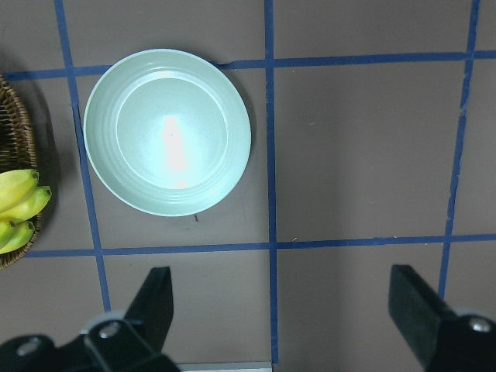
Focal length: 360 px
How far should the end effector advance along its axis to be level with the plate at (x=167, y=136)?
Approx. 297 mm

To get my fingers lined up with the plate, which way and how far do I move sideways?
Left 124 mm

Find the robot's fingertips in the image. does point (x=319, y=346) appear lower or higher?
Lower

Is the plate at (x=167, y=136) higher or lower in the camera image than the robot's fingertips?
Higher

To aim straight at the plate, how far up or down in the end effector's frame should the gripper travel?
Up 38 mm

